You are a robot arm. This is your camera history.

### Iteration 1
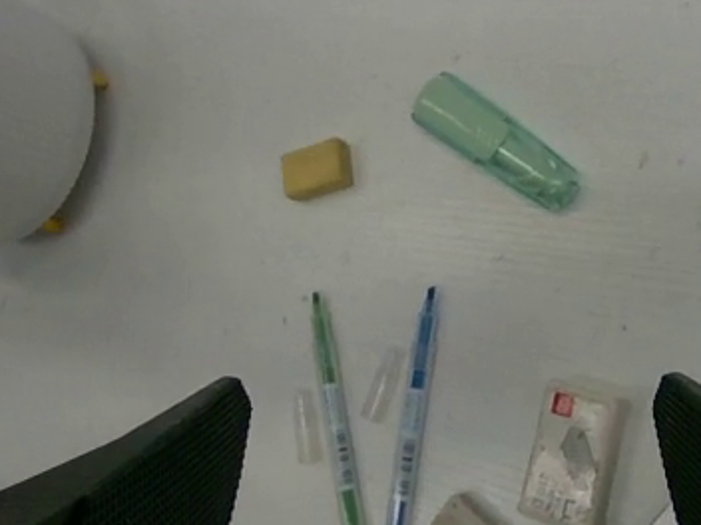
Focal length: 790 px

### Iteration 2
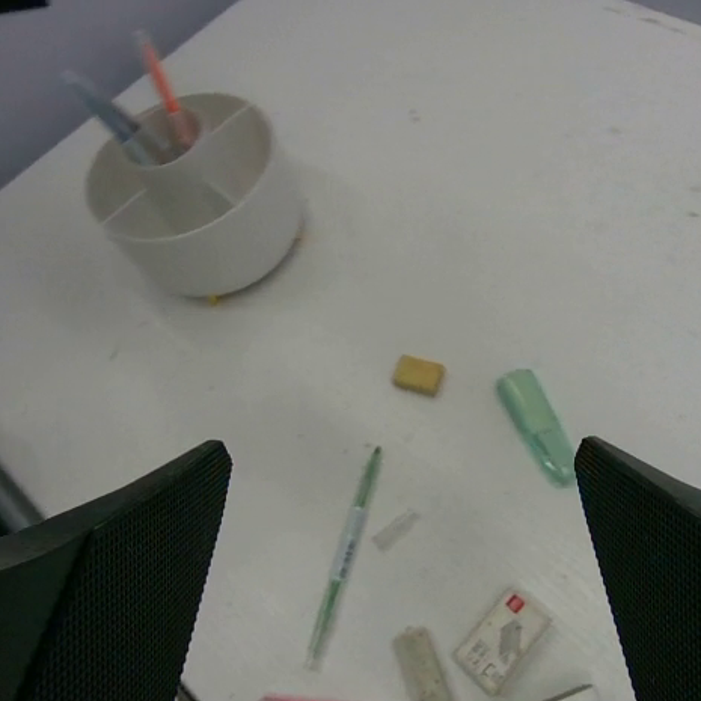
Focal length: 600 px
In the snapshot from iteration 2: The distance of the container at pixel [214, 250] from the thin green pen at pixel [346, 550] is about 0.23 metres.
